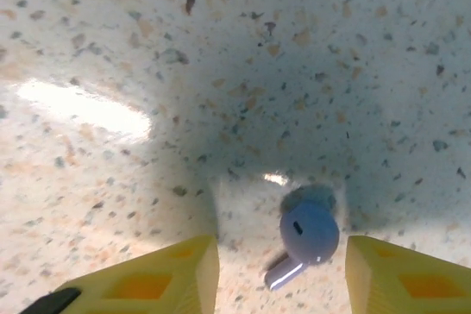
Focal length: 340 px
### fingers -> the tiny lilac stemmed earbud at x=306, y=234: lateral, vertical, depth?
right by 6 millimetres, up by 8 millimetres, back by 2 millimetres

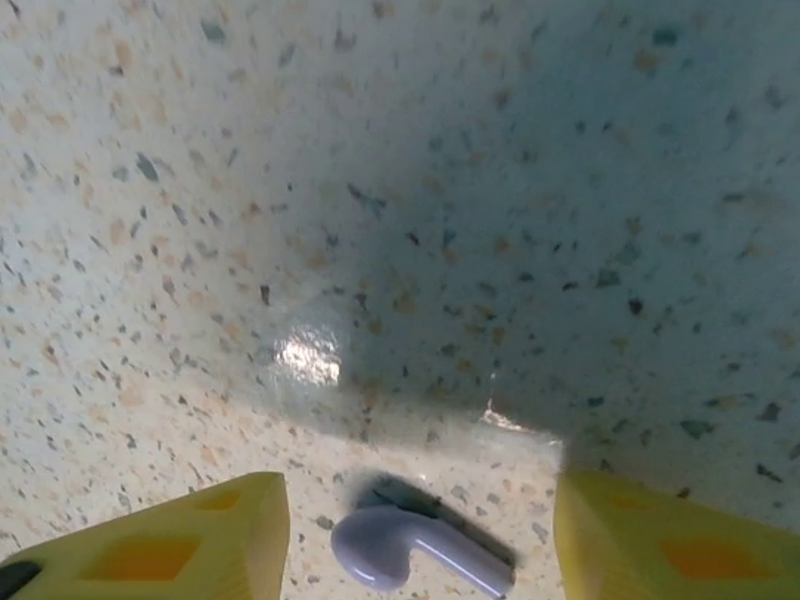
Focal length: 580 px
### fingers -> the lilac earbud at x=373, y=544: lateral, vertical, depth?
left by 8 millimetres, down by 14 millimetres, forward by 3 millimetres

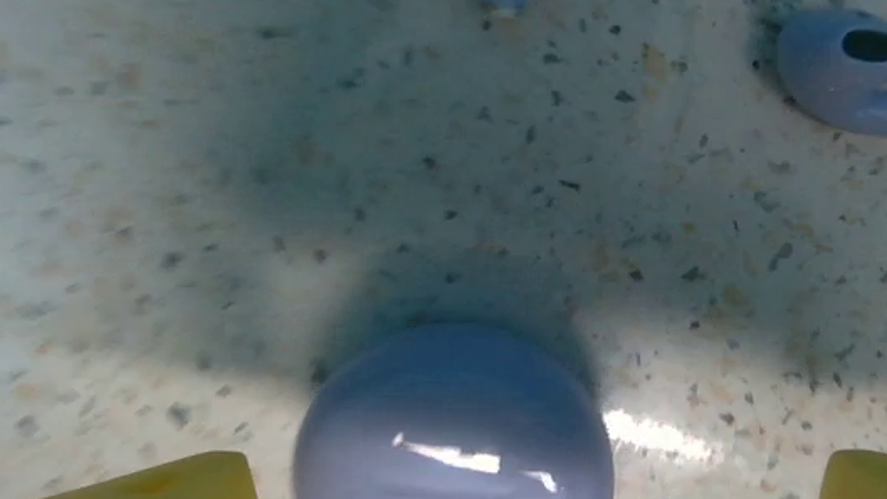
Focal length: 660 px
### fingers -> the round lilac charging case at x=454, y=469: lateral, vertical, depth?
left by 12 millimetres, up by 3 millimetres, forward by 0 millimetres

